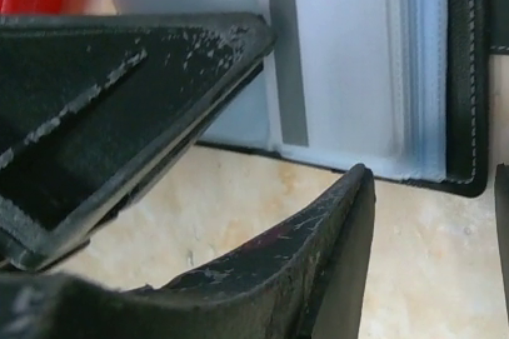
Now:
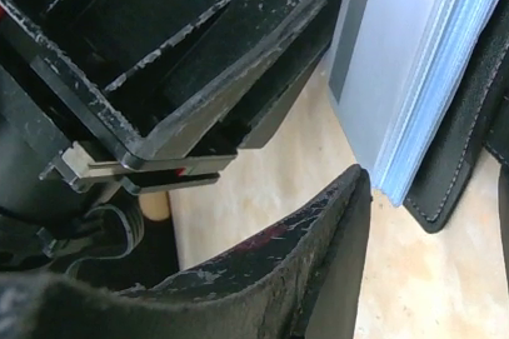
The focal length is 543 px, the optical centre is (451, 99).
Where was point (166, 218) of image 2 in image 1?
out of view
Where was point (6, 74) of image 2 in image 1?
out of view
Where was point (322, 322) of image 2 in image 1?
on the gripper
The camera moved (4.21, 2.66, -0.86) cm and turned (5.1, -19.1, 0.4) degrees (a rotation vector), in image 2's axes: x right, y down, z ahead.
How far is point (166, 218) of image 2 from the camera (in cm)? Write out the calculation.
In image 1: out of view, so can't triangulate
Depth: about 49.6 cm
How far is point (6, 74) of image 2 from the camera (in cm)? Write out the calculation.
In image 1: out of view, so can't triangulate
Depth: about 16.5 cm
